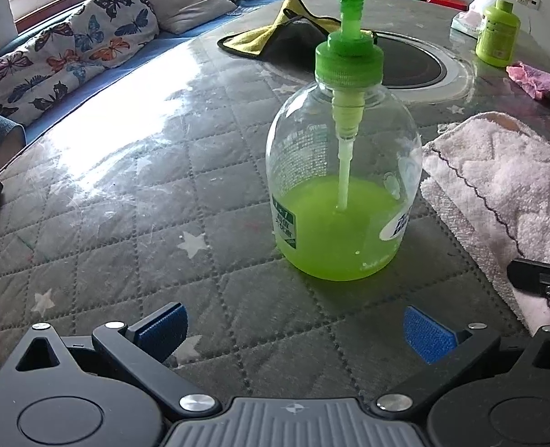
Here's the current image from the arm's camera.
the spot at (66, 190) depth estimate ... 288 mm
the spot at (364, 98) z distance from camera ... 136 mm
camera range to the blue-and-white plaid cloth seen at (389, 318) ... not found
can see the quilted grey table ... Y
